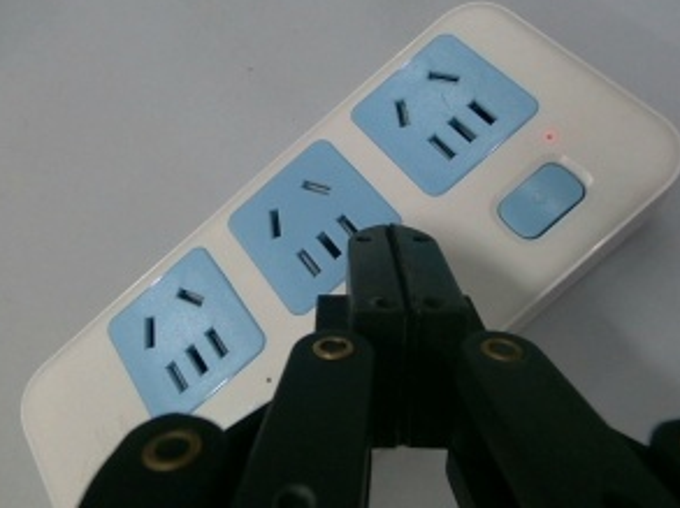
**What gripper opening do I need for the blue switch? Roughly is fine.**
0.01 m

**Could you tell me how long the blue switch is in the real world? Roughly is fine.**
0.02 m

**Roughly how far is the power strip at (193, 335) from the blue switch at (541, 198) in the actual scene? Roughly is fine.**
0.09 m

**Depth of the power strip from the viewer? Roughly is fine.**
0.12 m

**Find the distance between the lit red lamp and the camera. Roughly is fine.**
0.11 m

